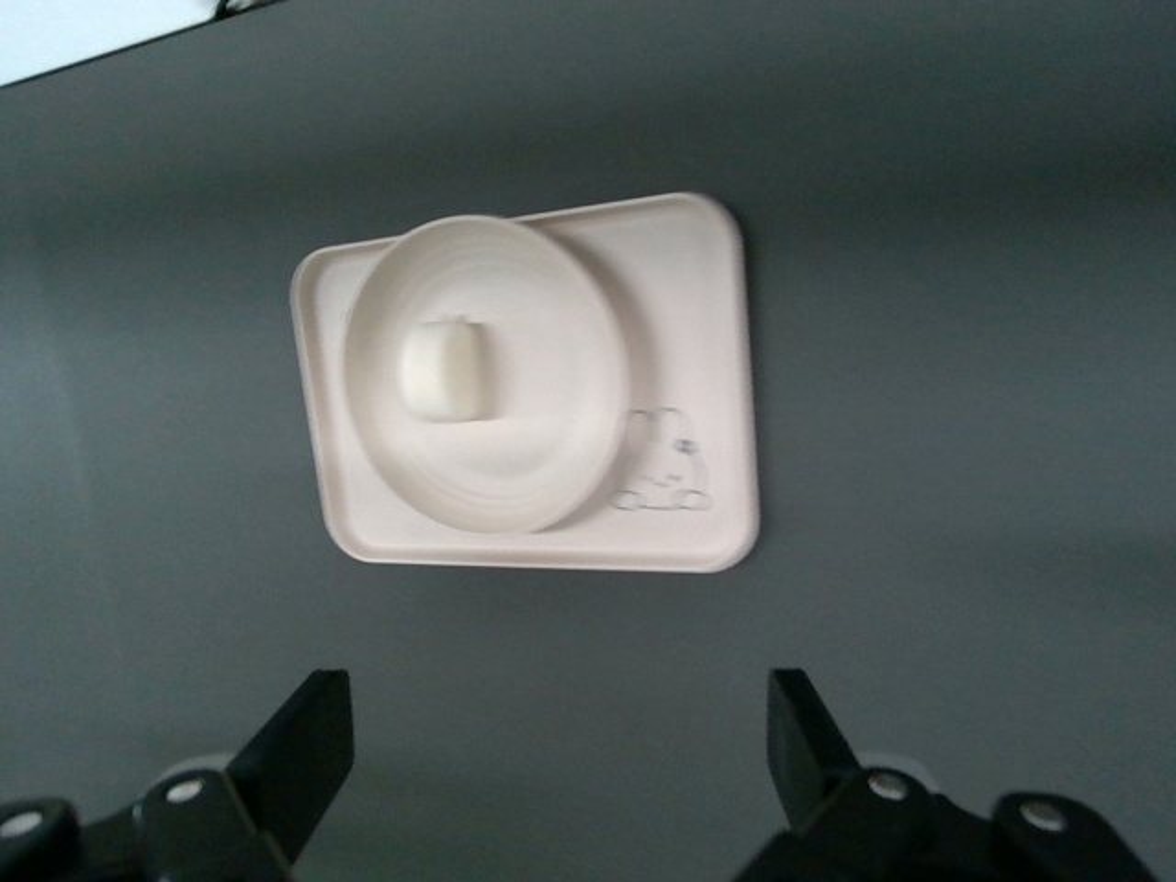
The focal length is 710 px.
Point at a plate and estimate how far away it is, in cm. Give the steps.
Position in the image: (511, 469)
Edges: (486, 217), (486, 531)
Apparent size = 531 - 217 = 314 px
Physical size ~ 20.0 cm
Distance from the camera = focal length * physical size / apparent size = 710 * 20.0 / 314 = 45.2 cm
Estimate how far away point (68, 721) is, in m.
0.653
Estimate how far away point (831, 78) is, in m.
0.367
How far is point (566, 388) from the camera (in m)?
0.441
